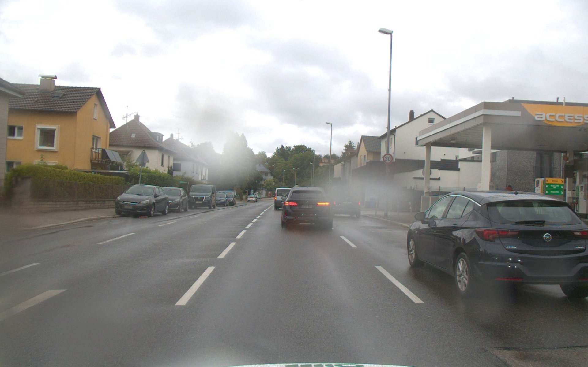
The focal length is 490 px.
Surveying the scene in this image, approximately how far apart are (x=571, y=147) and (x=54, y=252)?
30.8 meters

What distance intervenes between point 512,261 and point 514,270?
0.15 metres

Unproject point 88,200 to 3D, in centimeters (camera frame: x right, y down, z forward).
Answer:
(-1082, 98, 2543)

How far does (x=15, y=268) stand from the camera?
8719 millimetres

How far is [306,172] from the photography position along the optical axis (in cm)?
1719

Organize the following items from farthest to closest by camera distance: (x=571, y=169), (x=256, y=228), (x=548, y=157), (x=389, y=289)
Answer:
(x=548, y=157)
(x=571, y=169)
(x=256, y=228)
(x=389, y=289)

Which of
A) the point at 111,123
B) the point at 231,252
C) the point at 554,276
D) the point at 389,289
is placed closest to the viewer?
the point at 554,276

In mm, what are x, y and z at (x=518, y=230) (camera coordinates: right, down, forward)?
(2711, 583, 6104)

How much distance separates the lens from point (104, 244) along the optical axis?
39.8 ft

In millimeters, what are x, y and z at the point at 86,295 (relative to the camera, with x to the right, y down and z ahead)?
(-2817, 1461, 6573)

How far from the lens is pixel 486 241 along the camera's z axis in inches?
241

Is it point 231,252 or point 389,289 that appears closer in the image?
point 389,289

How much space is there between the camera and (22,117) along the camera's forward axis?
3929cm

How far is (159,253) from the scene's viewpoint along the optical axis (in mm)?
10814

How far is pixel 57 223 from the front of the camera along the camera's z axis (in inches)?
682

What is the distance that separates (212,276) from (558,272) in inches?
196

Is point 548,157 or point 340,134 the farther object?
point 548,157

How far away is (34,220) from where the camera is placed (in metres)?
17.9

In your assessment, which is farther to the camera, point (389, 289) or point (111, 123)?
point (111, 123)

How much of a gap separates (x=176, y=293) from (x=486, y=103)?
18.6 meters

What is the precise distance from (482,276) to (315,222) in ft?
35.8

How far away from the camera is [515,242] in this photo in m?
6.02

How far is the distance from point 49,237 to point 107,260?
15.5 feet
